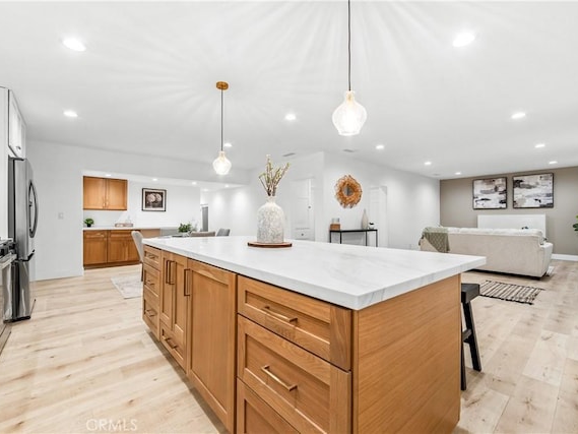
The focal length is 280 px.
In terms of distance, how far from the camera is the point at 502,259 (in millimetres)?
5111

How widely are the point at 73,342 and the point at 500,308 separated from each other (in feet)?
14.4

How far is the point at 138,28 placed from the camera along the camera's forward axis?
195cm

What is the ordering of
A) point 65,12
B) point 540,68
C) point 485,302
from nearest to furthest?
1. point 65,12
2. point 540,68
3. point 485,302

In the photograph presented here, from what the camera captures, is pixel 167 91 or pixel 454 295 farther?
pixel 167 91

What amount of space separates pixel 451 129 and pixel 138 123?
4.58m

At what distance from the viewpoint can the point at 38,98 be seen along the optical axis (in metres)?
3.03

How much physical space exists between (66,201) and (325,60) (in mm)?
4981

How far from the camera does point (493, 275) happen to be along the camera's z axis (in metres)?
5.20

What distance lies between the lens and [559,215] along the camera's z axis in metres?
7.62

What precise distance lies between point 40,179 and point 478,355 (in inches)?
249

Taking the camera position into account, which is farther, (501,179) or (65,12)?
(501,179)

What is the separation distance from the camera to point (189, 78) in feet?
8.76

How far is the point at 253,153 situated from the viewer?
5739mm

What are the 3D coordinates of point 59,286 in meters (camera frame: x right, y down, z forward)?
(-3.52, 1.06, 4.19)

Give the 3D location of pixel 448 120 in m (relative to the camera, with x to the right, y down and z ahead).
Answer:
(2.18, -1.32, 3.89)

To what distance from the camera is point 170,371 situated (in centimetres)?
192

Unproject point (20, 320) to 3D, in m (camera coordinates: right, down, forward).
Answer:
(-2.75, 1.06, 2.79)

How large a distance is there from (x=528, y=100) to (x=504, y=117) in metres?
0.58

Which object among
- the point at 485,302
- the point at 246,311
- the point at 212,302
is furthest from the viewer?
the point at 485,302

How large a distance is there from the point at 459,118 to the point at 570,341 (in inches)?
108

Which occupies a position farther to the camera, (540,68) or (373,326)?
(540,68)

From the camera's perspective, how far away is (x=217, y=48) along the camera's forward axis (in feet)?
7.17
